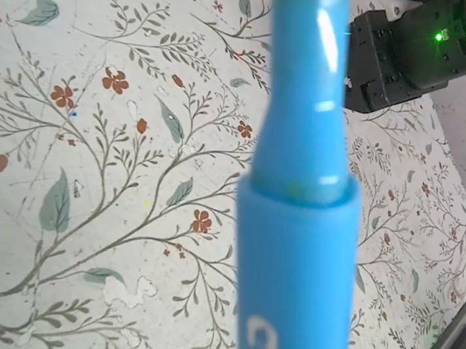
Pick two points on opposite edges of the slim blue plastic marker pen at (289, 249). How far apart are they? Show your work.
Actual size ≈ 1.4 cm
Edge pixels: (237, 249), (355, 249)
Apparent size = 355 − 237 = 118 px
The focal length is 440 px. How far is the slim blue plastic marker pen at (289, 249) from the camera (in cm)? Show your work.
Distance = focal length × actual size ÷ apparent size = 440 × 1.4 ÷ 118 = 5.2 cm
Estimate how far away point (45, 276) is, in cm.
20.8
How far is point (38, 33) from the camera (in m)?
0.240
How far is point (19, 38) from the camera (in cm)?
23.2
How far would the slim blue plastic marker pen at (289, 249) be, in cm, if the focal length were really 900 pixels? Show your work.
Distance = focal length × actual size ÷ apparent size = 900 × 1.4 ÷ 118 = 10.7 cm
